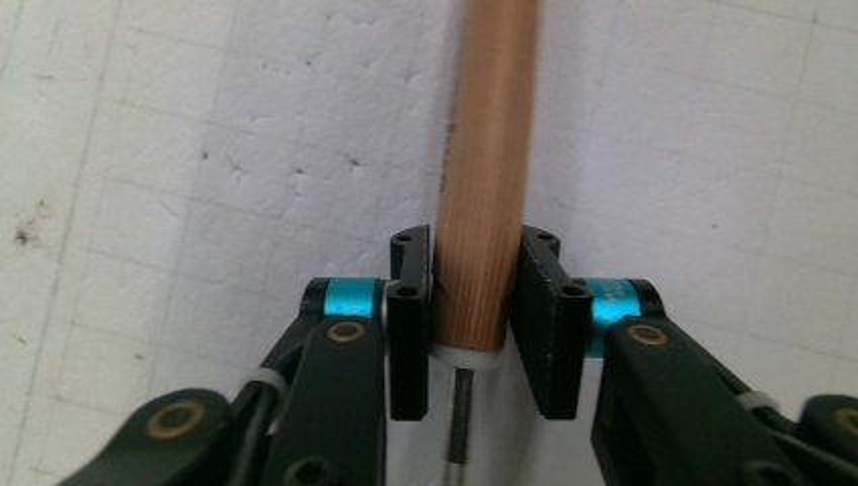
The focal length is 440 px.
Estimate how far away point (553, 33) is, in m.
0.111
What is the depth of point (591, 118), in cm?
11.0
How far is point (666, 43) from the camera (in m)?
0.110
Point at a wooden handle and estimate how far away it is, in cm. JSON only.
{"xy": [478, 237], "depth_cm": 8.3}
